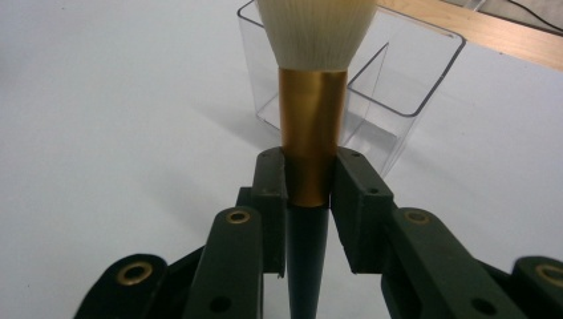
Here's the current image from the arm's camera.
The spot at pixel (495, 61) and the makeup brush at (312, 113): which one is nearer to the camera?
The makeup brush at (312, 113), it seems.

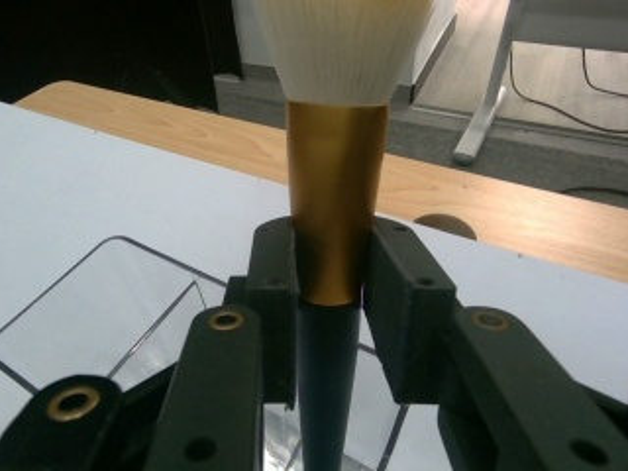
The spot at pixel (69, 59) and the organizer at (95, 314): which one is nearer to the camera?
The organizer at (95, 314), it seems.

